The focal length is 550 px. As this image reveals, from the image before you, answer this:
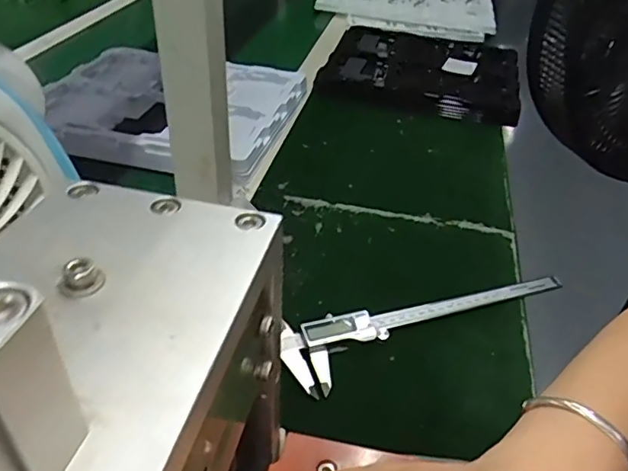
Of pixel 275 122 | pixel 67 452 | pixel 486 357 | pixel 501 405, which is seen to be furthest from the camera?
pixel 275 122

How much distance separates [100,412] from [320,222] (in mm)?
468

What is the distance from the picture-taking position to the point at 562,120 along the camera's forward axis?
1.840ft

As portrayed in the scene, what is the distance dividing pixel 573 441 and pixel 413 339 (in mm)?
235

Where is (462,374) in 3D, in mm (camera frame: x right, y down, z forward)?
(123, 115, 446)

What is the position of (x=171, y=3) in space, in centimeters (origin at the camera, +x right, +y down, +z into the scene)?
(-10.3, -17.0, 41.1)

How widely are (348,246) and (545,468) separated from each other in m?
0.351

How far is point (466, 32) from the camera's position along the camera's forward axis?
1.080 m

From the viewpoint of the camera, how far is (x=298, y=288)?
0.513 m

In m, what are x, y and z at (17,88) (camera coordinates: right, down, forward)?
(-0.184, -0.091, 0.357)

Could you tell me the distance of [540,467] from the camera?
0.223m

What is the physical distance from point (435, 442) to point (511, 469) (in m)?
0.179

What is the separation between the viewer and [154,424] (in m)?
0.126

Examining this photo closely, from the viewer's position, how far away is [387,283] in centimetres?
51.9

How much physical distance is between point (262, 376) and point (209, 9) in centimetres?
30.7

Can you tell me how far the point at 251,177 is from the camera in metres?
0.638

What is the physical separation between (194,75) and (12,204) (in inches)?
6.53

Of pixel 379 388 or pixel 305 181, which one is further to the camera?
pixel 305 181

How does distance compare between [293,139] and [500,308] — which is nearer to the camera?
[500,308]

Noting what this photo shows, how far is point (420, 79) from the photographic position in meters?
0.869

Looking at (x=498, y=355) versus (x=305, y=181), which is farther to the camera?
(x=305, y=181)

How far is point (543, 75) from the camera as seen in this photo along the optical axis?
21.07 inches

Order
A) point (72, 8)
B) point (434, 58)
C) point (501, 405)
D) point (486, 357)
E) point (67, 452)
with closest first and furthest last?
point (67, 452), point (501, 405), point (486, 357), point (434, 58), point (72, 8)
